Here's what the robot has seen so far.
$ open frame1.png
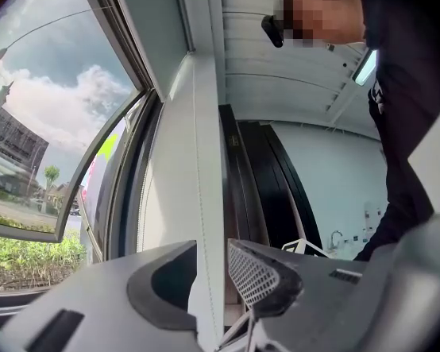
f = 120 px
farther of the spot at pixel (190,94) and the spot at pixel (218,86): spot at pixel (218,86)
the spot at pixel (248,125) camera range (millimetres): 637
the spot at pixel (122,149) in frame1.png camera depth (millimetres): 318
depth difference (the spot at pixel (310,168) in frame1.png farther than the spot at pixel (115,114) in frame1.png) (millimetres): 1077
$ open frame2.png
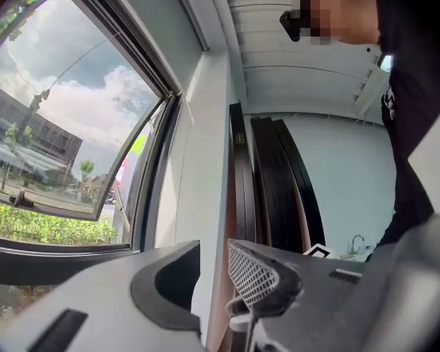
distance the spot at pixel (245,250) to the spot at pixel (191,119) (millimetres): 578
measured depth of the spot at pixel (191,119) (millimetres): 533
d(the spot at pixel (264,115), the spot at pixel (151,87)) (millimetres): 1559
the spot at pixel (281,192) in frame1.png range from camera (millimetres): 489
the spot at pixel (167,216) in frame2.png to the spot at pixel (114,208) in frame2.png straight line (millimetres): 309
